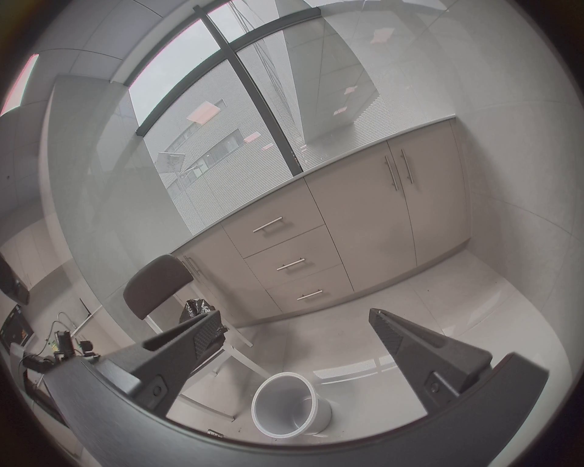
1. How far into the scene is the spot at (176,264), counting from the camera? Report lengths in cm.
69.3
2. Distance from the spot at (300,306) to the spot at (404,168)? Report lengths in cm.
89.2
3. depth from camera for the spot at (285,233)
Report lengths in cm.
71.1
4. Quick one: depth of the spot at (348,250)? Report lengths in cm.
71.3
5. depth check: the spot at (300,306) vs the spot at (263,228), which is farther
spot at (300,306)
